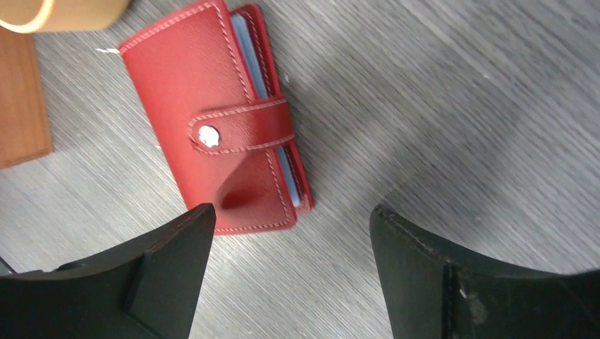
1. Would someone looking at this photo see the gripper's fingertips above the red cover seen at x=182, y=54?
No.
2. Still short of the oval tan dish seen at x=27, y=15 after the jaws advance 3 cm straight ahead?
yes
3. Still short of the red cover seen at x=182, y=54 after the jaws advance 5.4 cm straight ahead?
no
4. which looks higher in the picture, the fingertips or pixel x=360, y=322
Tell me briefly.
In the picture, the fingertips appear higher than pixel x=360, y=322.
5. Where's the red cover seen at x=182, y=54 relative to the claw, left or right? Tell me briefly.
The red cover seen at x=182, y=54 is positioned to the gripper's left.
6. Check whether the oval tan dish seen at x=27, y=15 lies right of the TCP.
no
